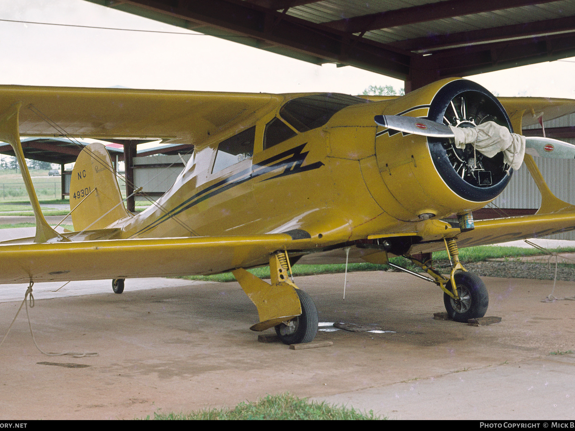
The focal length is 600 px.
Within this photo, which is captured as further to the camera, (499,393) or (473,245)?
(473,245)

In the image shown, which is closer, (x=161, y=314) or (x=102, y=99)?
(x=102, y=99)

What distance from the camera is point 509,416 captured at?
12.0 ft

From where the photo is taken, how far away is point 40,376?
199 inches

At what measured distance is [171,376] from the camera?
4.99 metres

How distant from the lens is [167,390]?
4.55 metres

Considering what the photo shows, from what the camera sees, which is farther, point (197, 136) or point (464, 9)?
point (464, 9)

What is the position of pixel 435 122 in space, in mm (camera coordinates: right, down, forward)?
(1288, -809, 5250)

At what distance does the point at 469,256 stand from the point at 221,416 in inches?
472

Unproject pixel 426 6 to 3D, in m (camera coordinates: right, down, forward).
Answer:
(2.36, -3.57, 10.29)

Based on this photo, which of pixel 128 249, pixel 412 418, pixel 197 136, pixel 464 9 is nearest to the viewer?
pixel 412 418

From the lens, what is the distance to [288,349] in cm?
604

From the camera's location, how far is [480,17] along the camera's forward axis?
1110 cm

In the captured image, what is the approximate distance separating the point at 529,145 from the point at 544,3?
480cm

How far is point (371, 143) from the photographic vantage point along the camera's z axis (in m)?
5.70

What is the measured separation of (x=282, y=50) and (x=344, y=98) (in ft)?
19.5

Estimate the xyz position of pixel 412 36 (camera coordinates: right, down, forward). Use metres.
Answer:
(2.58, -3.69, 12.45)

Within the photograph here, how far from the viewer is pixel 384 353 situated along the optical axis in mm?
5733

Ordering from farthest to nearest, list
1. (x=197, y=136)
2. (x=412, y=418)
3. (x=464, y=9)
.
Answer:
(x=464, y=9), (x=197, y=136), (x=412, y=418)

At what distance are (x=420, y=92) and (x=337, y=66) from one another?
7.57m

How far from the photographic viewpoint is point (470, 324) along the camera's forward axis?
23.1 feet

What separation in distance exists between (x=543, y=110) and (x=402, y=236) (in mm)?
3947

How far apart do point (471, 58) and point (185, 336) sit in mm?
9181
